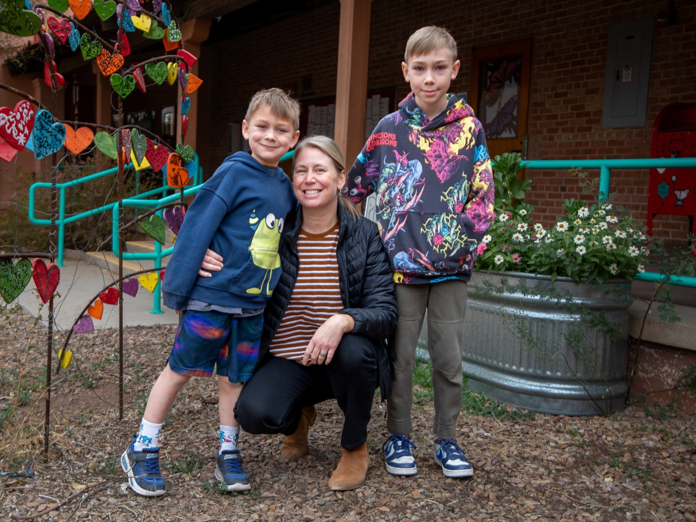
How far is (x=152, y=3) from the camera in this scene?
9.02ft

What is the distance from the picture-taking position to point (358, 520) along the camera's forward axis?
210cm

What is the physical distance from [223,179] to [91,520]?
3.79 ft

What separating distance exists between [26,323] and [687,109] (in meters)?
5.53

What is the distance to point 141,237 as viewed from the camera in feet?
26.4

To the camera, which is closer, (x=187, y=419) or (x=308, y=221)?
(x=308, y=221)

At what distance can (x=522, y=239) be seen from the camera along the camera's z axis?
319 centimetres

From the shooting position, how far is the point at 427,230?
7.52 ft

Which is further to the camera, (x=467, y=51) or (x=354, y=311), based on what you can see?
(x=467, y=51)

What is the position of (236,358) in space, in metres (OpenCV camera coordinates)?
(-0.38, 0.34, 2.22)

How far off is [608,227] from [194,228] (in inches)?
81.0

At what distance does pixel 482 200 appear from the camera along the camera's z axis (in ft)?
7.69

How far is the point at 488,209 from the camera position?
2.34 meters

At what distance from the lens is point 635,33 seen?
5.96 metres

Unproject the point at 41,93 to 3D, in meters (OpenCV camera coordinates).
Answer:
(-5.75, -3.15, 11.97)

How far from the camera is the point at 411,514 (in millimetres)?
2151

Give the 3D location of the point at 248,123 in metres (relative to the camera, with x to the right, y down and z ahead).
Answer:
(-0.34, -0.47, 2.22)

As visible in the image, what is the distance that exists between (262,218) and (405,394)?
85 centimetres

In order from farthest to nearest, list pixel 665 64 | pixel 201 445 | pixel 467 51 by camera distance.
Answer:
pixel 467 51, pixel 665 64, pixel 201 445

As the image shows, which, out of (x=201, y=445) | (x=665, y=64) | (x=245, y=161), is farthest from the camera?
(x=665, y=64)

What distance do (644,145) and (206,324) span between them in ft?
16.8

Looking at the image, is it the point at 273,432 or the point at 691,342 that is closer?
the point at 273,432

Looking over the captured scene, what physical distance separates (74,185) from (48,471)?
519cm
